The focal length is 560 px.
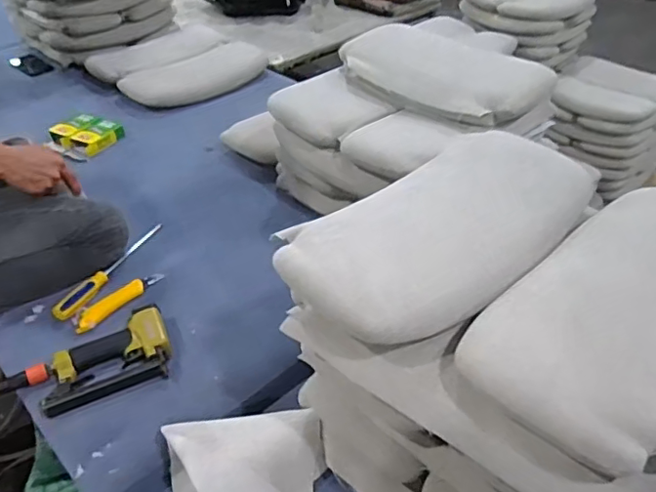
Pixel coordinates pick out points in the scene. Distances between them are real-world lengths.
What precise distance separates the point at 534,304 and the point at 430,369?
0.128m

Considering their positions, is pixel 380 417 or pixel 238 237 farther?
pixel 238 237

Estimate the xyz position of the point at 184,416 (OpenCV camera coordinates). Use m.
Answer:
(-0.212, 0.251, 0.819)

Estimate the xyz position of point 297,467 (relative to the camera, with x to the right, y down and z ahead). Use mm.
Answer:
(-42, 300, 753)

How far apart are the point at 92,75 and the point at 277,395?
1333 millimetres

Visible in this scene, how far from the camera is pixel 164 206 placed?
1237 millimetres

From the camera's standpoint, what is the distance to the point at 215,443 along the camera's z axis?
738 millimetres

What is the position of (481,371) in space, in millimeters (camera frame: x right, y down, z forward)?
(145, 119, 525)

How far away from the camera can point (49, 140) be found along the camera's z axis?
146.8 centimetres

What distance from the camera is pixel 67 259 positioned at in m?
1.051

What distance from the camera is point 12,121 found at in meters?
1.524

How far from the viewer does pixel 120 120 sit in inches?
61.33

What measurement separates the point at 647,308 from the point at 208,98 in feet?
4.564

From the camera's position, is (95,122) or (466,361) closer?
(466,361)

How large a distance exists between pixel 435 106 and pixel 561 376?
70.9 cm

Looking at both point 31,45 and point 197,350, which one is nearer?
point 197,350

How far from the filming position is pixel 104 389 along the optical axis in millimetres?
853

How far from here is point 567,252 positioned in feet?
2.163

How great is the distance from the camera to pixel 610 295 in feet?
1.847

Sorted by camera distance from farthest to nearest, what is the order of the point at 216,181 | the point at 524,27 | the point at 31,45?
the point at 524,27, the point at 31,45, the point at 216,181

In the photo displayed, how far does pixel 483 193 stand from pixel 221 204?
0.651 metres

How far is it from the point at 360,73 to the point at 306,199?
0.948 ft

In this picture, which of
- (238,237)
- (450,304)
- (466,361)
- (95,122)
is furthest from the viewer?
(95,122)
